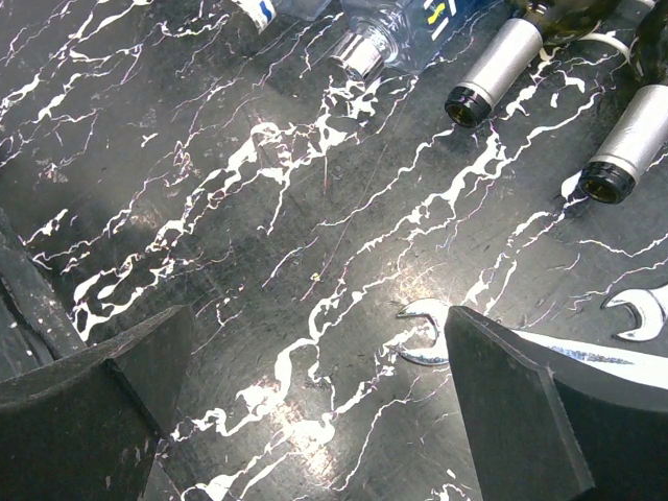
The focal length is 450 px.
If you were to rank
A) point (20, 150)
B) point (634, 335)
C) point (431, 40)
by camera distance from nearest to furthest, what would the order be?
point (634, 335) < point (431, 40) < point (20, 150)

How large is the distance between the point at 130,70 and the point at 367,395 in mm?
331

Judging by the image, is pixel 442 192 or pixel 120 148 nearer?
pixel 442 192

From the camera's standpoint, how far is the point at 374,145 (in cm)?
33.8

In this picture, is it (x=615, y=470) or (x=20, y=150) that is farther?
(x=20, y=150)

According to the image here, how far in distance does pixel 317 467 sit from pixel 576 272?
0.210m

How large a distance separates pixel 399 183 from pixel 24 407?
288 millimetres

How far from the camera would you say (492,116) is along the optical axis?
332 millimetres

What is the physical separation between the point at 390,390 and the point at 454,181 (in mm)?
151

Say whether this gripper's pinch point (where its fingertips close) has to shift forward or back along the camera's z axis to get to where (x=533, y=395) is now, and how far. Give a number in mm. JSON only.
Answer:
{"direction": "back", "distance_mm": 61}

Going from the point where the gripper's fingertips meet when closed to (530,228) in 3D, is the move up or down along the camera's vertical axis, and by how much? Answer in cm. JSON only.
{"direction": "up", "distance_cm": 3.6}

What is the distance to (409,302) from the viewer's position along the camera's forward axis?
1.003ft

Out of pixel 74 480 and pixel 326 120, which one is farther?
pixel 326 120

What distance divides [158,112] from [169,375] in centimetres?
30.5

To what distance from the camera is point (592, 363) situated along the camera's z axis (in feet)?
0.913

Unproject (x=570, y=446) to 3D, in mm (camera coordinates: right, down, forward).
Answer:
(39, 32, 75)

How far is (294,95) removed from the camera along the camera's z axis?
358 mm

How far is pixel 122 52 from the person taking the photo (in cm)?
39.2

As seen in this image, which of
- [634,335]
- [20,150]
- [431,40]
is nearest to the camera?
[634,335]

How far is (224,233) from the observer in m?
0.336

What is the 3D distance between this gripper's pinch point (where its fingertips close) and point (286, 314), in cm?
17.0

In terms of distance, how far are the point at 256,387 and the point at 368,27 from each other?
24.9cm

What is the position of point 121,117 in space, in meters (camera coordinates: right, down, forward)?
(-0.178, -0.112, 0.375)

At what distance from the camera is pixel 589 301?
292 millimetres

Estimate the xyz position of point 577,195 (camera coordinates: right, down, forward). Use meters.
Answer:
(0.165, -0.037, 0.309)

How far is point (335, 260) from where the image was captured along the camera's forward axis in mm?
320

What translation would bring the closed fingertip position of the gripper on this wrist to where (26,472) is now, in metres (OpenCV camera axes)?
(-0.040, 0.012, -0.084)
